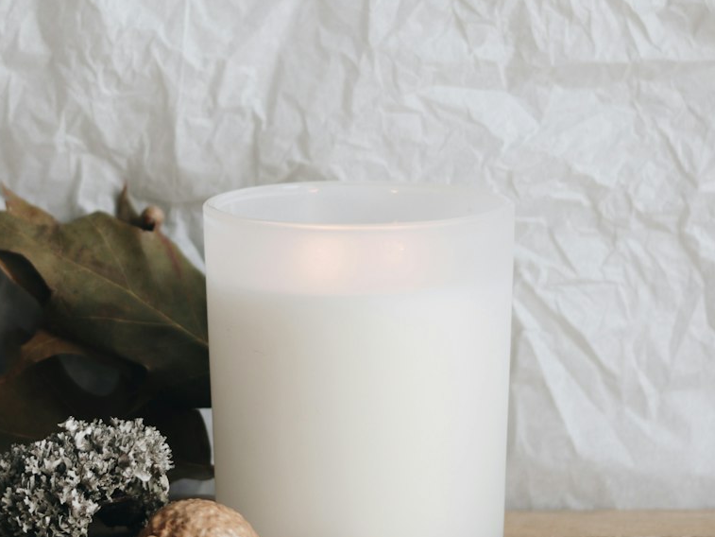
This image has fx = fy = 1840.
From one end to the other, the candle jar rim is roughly 8.5 centimetres.
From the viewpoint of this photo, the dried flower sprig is 46.3 centimetres away.
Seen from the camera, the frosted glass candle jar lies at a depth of 46.4 centimetres.
